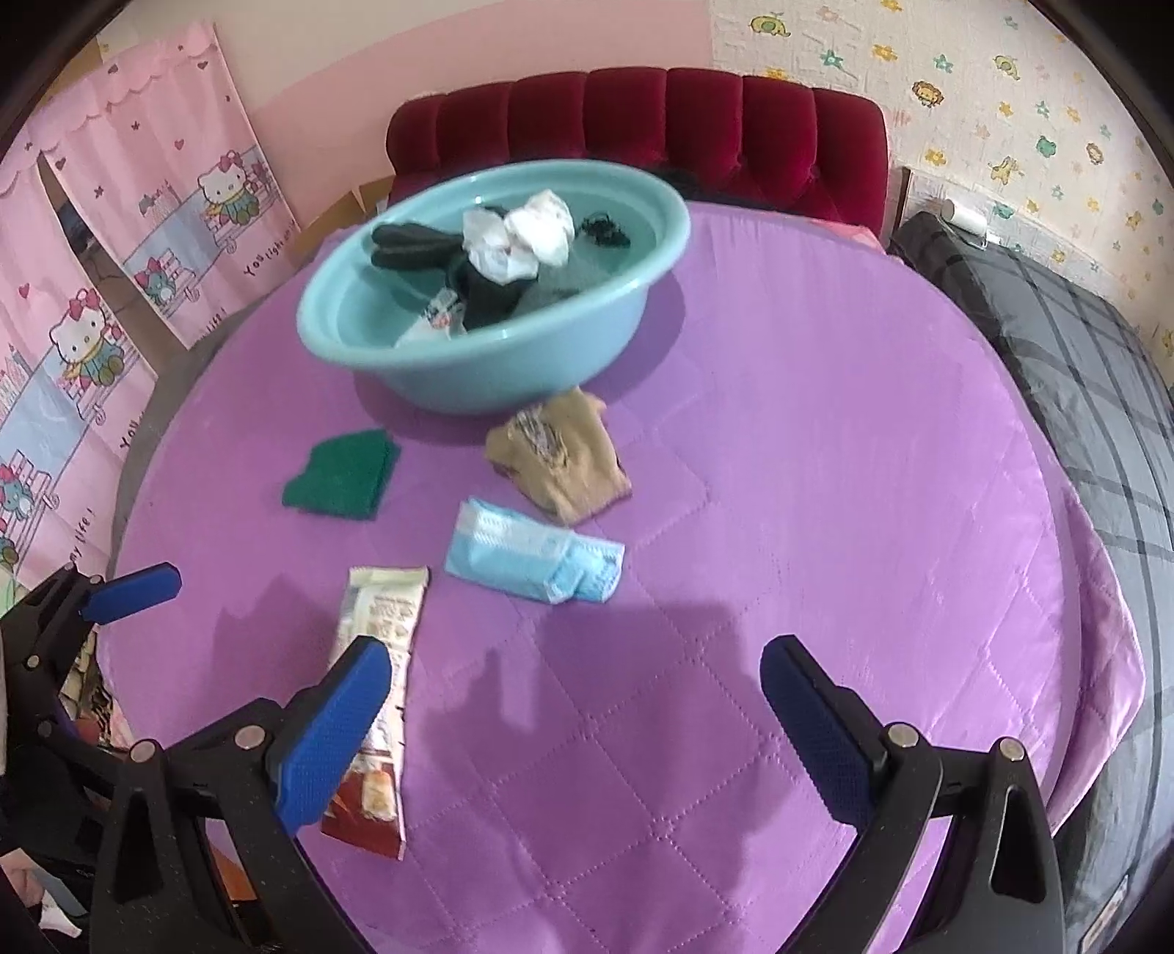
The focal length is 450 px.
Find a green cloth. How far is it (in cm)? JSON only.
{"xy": [344, 478], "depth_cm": 26.7}
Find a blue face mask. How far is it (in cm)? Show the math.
Pixel: (499, 548)
Edge pixels: (523, 597), (546, 525)
Apparent size = √((546 - 523)² + (597 - 525)²) = 76 px
Real size ≈ 3.5 cm
Depth = focal length × real size / apparent size = 450 × 3.5 / 76 = 20.7 cm
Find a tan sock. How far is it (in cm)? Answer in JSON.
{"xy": [556, 448], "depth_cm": 22.4}
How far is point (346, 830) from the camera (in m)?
0.16
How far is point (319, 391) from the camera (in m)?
0.33
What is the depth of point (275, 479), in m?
0.29
